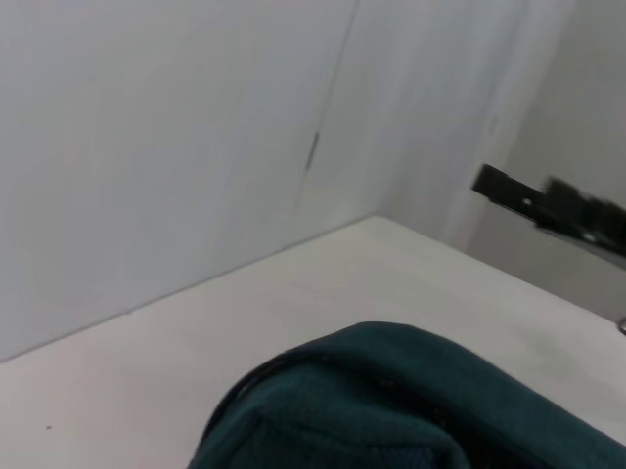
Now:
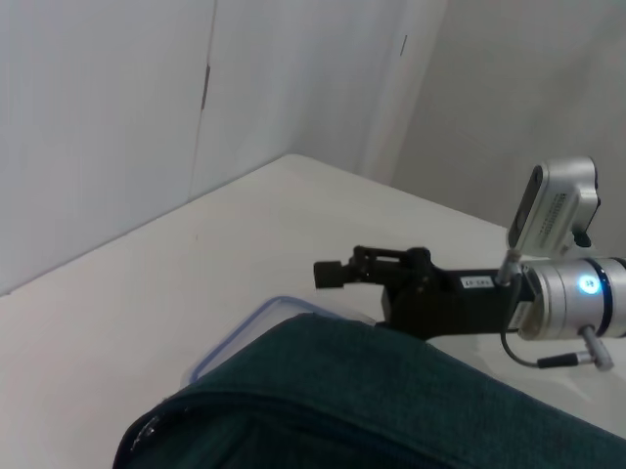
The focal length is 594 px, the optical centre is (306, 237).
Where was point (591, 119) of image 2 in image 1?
out of view
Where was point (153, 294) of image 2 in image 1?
[248, 329]
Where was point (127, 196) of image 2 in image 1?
[234, 240]
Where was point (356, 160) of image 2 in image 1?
[435, 228]
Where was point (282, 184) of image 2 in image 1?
[366, 243]
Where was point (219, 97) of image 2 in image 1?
[322, 160]
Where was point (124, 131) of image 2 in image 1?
[242, 184]
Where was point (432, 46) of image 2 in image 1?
[520, 126]
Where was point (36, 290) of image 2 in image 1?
[153, 314]
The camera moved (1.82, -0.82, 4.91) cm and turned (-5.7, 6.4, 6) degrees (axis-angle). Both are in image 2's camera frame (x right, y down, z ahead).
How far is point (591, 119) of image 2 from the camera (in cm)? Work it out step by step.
In image 1: out of view, so can't triangulate
Estimated depth ≈ 138.3 cm
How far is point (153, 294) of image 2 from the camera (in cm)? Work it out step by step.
In image 1: (248, 329)
Lens distortion: small
With the camera's turn undone = (248, 329) rotated by (5.7, -6.4, -6) degrees = (188, 279)
Parallax in x = 188 - 153 = 35 px
Pixels from centre = 188 - 306 = -118 px
Depth = (focal length * move right - pixels from centre * move ahead) / parallax = (594 * 1.82 - (-118) * 4.91) / 35 = (1081.08 - (-579.38)) / 35 = 1660.46 / 35 = 47.4 cm
